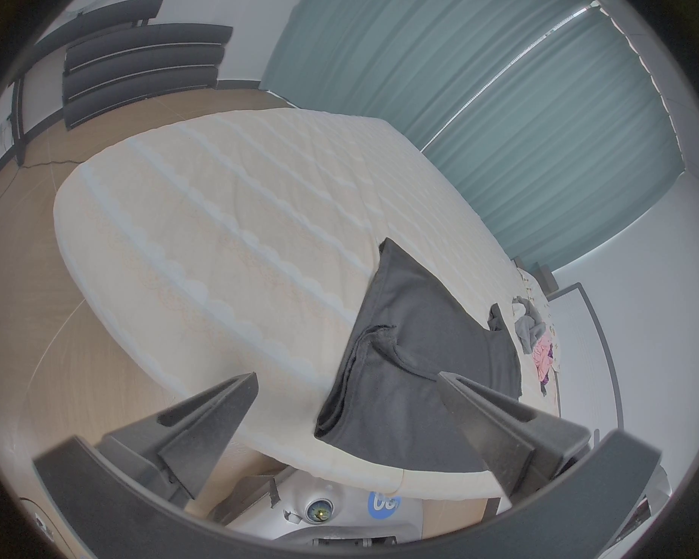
1. Compare the depth of the spot at pixel (503, 237) and the spot at pixel (392, 443); which is closer to the camera?
the spot at pixel (392, 443)
2. If I drew a straight line from the spot at pixel (382, 190) to the spot at pixel (392, 443), how long would it be? Roughly is fine.
approx. 457 millimetres
3. Estimate depth: the spot at pixel (382, 190). Roughly is fine.
approx. 423 millimetres
4. The spot at pixel (295, 220) and the spot at pixel (374, 110): which of them is farther from the lens?
the spot at pixel (374, 110)
